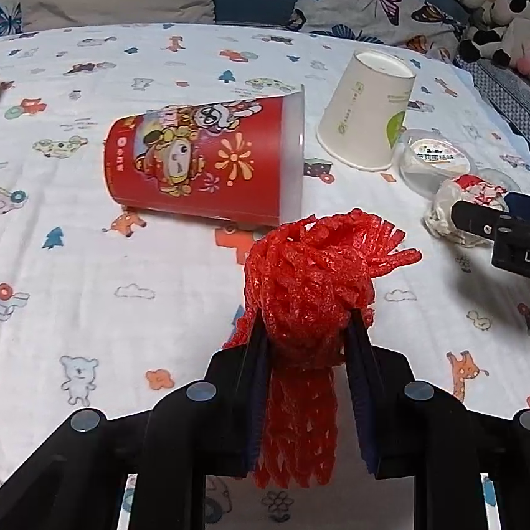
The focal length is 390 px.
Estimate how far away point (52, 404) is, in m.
0.139
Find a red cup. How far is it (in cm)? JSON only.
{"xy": [228, 161], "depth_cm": 19.1}
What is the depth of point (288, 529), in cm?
12.8
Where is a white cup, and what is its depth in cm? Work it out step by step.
Location: (359, 127)
Edges: (331, 98), (403, 120)
Size in pixels = √((403 − 331)² + (120 − 98)²) = 75 px
Physical size ≈ 6.0 cm
Depth = focal length × physical size / size in pixels = 390 × 6.0 / 75 = 31.2 cm
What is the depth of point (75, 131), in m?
0.274
